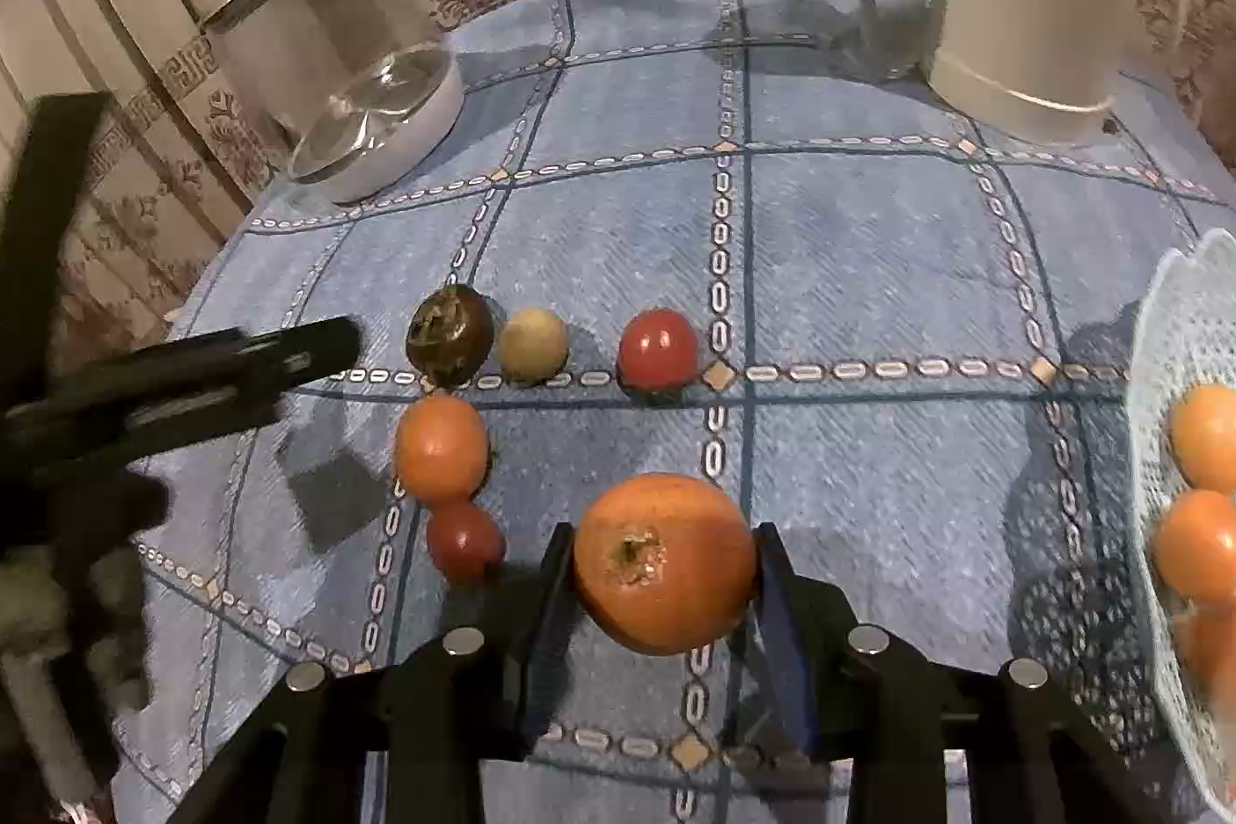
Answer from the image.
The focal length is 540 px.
**Question:** Work out how far the dark brown fruit at pixel (454, 330) is from the red fruit at pixel (654, 349). Answer in centimetres. Answer in a sentence.
**Answer:** Between the dark brown fruit at pixel (454, 330) and the red fruit at pixel (654, 349), the distance is 8.9 centimetres.

**Question:** Set the gripper width for the red fruit at pixel (654, 349): how wide is it, in centimetres? Answer in a sentence.
**Answer:** The breadth of the red fruit at pixel (654, 349) is about 2.7 centimetres.

**Question:** Depth-wise, which is further back, the red fruit at pixel (654, 349) or the dark brown fruit at pixel (454, 330)? Answer in a sentence.
**Answer:** Between the dark brown fruit at pixel (454, 330) and the red fruit at pixel (654, 349), the one that lies farther from the camera is the dark brown fruit.

